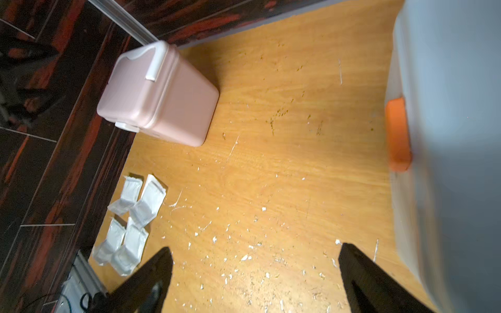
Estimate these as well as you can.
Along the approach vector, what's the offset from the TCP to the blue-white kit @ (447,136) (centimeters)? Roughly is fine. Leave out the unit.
3
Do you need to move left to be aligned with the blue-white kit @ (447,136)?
no
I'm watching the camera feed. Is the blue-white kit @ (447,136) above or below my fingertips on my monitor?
above
